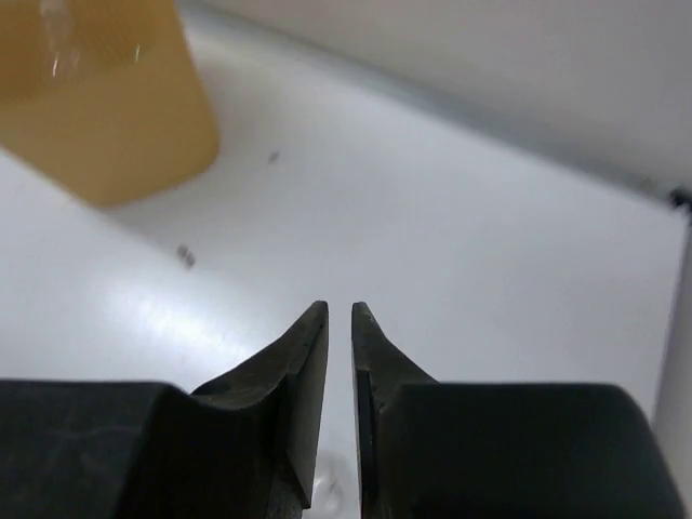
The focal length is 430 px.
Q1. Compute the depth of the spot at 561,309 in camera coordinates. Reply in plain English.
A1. It's 48.8 cm away.

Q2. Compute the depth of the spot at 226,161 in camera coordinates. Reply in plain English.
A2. It's 54.7 cm away.

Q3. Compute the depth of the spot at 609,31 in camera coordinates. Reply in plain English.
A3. It's 42.8 cm away.

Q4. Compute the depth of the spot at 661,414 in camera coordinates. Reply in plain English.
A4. It's 45.0 cm away.

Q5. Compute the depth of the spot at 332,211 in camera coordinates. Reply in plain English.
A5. It's 52.5 cm away.

